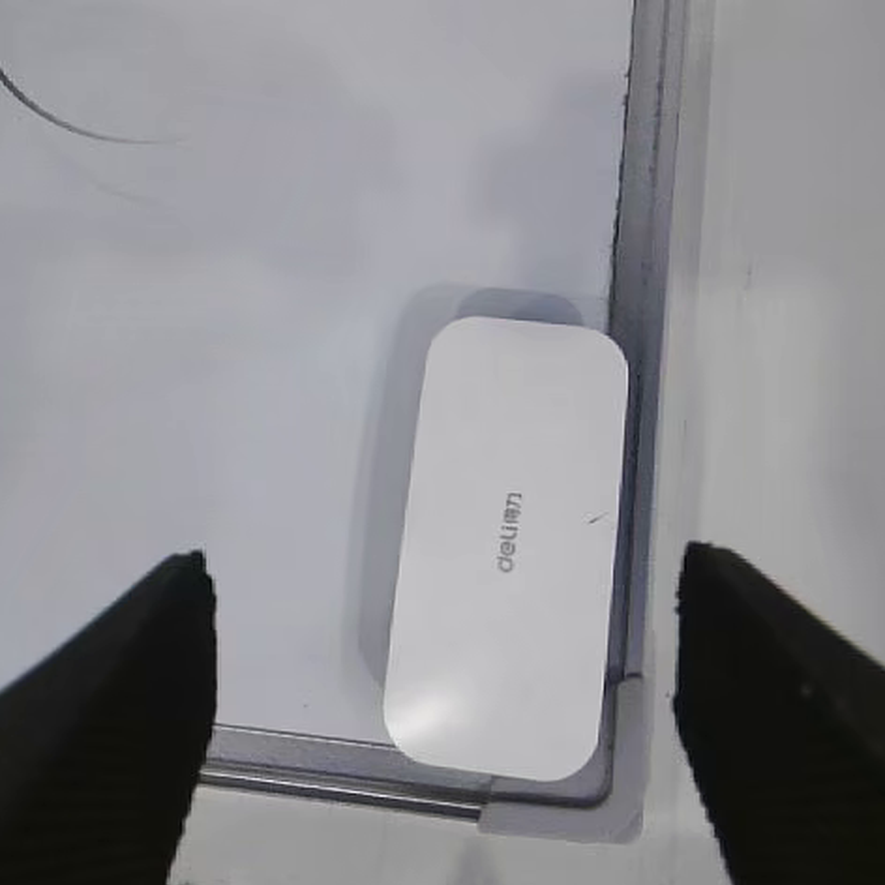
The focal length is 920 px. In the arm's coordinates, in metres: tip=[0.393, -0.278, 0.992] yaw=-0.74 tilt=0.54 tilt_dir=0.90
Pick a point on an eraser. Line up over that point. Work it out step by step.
Eraser: at (507, 548)
Going straight down, the gripper lands at: (452, 561)
Gap right in the picture ≈ 0.016 m
Gap up in the picture ≈ 0.004 m
Picture right, in the arm's axes = (cos(yaw), sin(yaw)) = (cos(-0.74), sin(-0.74)) = (0.738, -0.674)
Picture up, in the arm's axes = (-sin(yaw), cos(yaw)) = (0.674, 0.738)
Move = gap right · picture right + gap up · picture up = 0.016 · (0.738, -0.674) + 0.004 · (0.674, 0.738) = (0.015, -0.008) m
Goal = tip + move = (0.393, -0.278) + (0.015, -0.008) = (0.408, -0.286) m
Distance to move = √(0.015² + (-0.008)²) = 0.017 m
Lined up to begin with (within 0.02 m)? 0.017 < 0.02, so yes
